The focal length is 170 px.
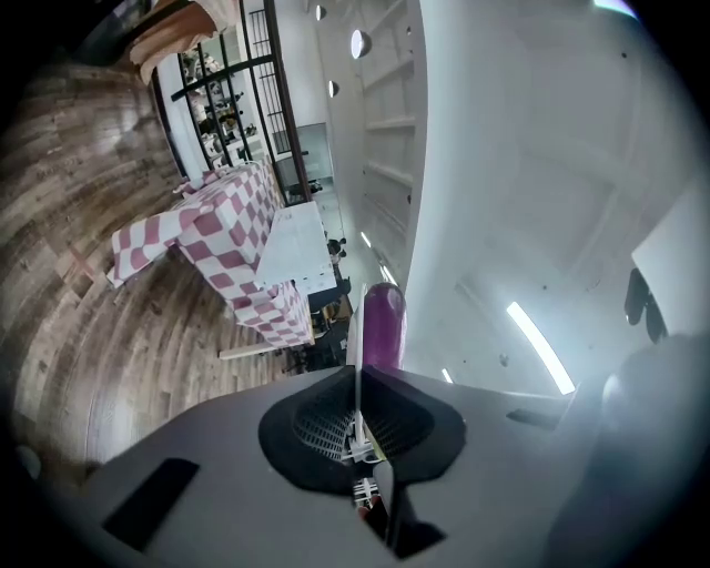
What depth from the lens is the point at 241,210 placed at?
0.49 meters

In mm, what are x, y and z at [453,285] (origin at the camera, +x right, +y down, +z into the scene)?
(2030, 71, 3182)

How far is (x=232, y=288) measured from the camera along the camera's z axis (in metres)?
0.58

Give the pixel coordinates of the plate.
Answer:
(357, 316)

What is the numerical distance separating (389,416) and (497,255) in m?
3.30

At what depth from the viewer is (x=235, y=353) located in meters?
1.06

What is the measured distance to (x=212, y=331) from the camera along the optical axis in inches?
42.85

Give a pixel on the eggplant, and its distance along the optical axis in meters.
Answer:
[384,321], 0.135 meters

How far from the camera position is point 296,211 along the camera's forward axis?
866mm

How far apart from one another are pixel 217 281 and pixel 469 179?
255.8 centimetres

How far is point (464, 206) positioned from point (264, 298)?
248.2cm

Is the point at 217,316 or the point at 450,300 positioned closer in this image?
the point at 217,316

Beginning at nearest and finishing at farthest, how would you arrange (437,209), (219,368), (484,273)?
(219,368)
(437,209)
(484,273)

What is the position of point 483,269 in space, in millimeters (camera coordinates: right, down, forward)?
(2369, -245, 2663)

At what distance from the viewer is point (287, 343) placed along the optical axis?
3.323 feet

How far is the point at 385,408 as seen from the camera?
7.7 cm

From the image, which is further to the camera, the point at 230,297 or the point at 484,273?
the point at 484,273

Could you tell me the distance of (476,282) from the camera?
2.89m

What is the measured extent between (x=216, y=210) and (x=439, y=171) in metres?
2.01
